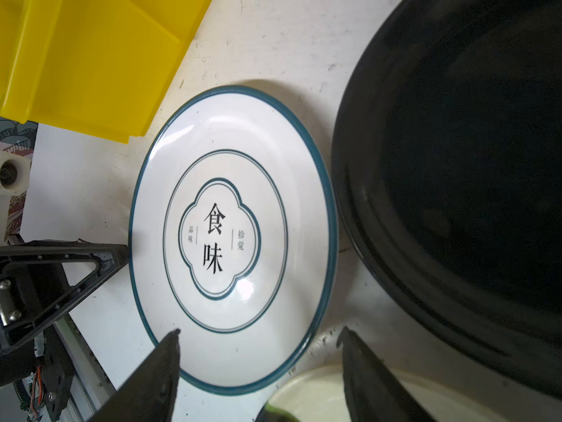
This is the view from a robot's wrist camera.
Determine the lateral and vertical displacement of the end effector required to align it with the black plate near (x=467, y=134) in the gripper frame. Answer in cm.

right by 8.1 centimetres, then up by 7.1 centimetres

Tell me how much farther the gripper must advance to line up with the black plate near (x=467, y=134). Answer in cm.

3.4 centimetres

